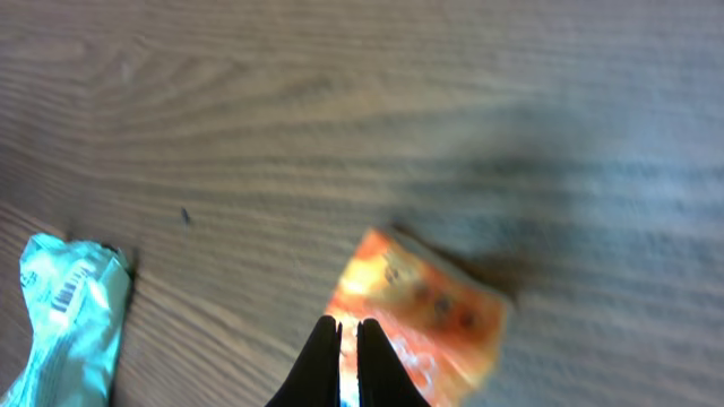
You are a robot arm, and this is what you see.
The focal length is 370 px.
Tell me whether the spot at (292, 40) is closer to the camera than the spot at (684, 124). Answer: no
Distance from camera: which is greater, the spot at (123, 187) or the spot at (385, 159)? Answer in a sentence. Answer: That would be the spot at (123, 187).
Say how far the spot at (335, 336) is from the spot at (684, 124). (in mm) Tell me briefly. Answer: Close to 119mm.
Which is nearest the camera out of the spot at (335, 336) and the spot at (415, 335)? Tell me briefly. Answer: The spot at (335, 336), I think.
Judging from the image, how far is the spot at (415, 335) from the spot at (123, 187)? (in mm) Tell me briefly. Answer: 192mm or so.
Tell me the distance between the spot at (623, 158) and the spot at (292, 40). (in mm) Answer in a sentence. Answer: I'd say 140mm.
